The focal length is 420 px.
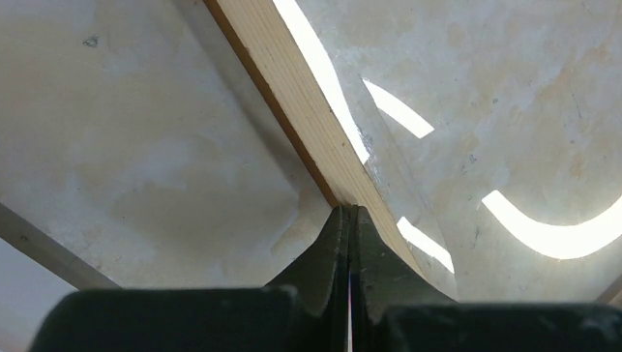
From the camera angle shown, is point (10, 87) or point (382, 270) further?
point (10, 87)

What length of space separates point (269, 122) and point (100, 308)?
122 mm

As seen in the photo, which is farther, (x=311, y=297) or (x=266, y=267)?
(x=266, y=267)

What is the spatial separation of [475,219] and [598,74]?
0.103 meters

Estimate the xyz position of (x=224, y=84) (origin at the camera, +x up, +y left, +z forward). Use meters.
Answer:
(0.031, 0.029, 0.145)

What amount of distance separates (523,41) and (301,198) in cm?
12.5

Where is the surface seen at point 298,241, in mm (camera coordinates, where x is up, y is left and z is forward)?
(-26, 5, 168)

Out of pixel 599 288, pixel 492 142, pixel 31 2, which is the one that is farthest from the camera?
pixel 599 288

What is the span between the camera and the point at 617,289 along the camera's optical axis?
0.249 meters

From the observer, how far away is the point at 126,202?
0.143 metres

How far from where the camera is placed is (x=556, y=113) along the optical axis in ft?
0.653

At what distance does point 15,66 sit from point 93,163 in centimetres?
3.4

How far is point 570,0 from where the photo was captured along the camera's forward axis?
0.609 ft

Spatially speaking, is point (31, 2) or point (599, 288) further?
point (599, 288)

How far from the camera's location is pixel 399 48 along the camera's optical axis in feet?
0.533

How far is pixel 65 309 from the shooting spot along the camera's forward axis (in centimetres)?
3.4

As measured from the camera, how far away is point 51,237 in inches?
5.46

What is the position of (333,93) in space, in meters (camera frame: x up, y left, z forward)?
(0.031, -0.009, 0.158)

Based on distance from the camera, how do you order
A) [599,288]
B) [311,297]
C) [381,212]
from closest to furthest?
[311,297] → [381,212] → [599,288]

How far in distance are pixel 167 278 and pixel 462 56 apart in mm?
146

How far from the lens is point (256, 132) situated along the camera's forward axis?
15.2 cm

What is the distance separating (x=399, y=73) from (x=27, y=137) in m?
0.128

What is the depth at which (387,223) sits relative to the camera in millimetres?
155
